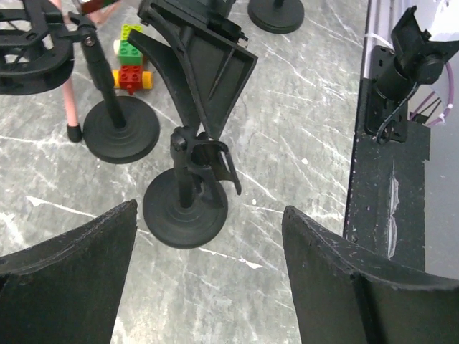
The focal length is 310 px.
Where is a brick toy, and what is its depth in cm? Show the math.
Position in the image: (130, 78)
Endpoints: (123, 25), (135, 91)
Size in the image = √((135 − 123)² + (91 − 25)²) = 67 px
Real size ≈ 10.4 cm
Distance from the camera = focal length × real size ÷ size in the image = 310 × 10.4 ÷ 67 = 48.1 cm
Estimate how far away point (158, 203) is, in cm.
41.2
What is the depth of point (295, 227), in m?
0.12
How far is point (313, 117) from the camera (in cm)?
51.3
